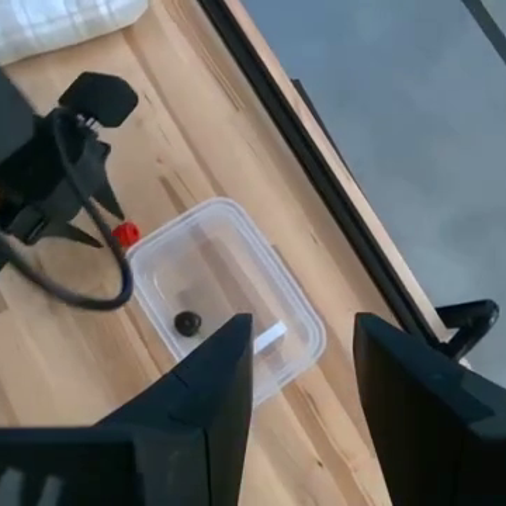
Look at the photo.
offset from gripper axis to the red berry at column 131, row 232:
left by 144 mm / down by 83 mm
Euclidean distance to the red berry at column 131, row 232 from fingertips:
378 mm
